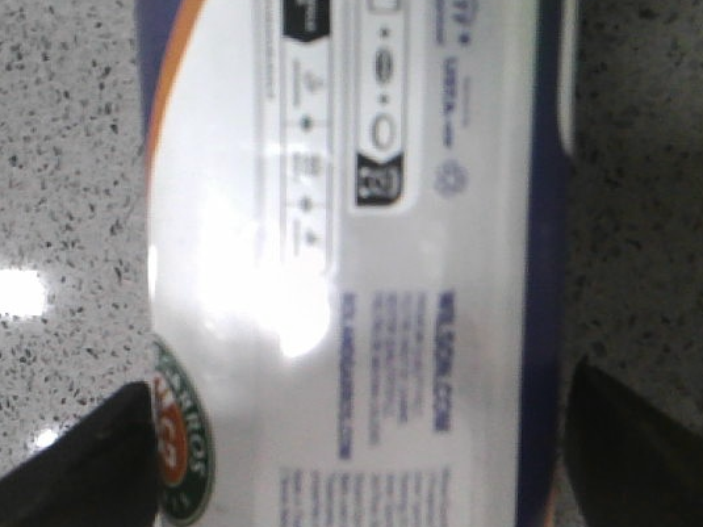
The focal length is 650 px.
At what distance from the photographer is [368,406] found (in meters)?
0.090

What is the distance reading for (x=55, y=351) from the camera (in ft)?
0.639

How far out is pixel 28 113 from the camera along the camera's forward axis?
0.605ft

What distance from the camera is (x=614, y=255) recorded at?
0.145 metres

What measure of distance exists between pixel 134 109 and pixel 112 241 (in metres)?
0.037

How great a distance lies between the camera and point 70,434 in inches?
3.73

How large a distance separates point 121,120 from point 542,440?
0.446ft

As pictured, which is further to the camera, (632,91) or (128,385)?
(632,91)

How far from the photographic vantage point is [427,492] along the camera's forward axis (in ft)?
0.305

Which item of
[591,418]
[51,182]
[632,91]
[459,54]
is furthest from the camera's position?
[51,182]

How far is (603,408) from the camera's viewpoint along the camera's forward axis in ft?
0.329

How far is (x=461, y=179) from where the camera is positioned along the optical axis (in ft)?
0.286

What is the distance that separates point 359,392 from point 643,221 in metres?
0.086

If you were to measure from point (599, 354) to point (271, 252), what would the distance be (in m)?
0.094

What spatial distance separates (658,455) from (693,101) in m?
0.083

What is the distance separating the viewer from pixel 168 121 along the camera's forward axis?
0.298 feet

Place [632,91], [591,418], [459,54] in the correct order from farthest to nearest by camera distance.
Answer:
[632,91], [591,418], [459,54]

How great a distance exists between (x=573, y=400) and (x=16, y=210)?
16.2 cm

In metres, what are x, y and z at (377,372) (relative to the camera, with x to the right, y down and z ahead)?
(0.004, 0.015, 0.089)

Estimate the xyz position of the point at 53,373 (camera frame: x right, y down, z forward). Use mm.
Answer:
(-89, 33, 196)

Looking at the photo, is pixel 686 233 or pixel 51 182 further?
pixel 51 182

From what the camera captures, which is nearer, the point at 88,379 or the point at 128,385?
the point at 128,385

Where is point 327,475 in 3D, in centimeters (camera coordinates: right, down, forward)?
(-0.3, 2.9, 9.1)
